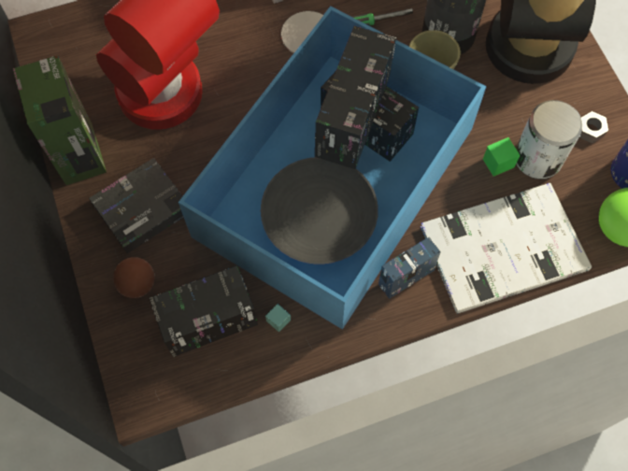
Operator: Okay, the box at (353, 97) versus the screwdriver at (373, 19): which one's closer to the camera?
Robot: The box
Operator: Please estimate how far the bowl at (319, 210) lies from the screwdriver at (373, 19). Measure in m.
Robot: 0.35 m
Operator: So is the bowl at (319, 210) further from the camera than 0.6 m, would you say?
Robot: Yes
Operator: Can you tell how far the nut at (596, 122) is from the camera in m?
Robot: 1.28 m
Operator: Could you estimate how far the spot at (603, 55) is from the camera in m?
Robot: 1.33 m
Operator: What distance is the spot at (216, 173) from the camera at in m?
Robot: 1.16 m
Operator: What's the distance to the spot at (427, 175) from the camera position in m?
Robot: 1.12 m
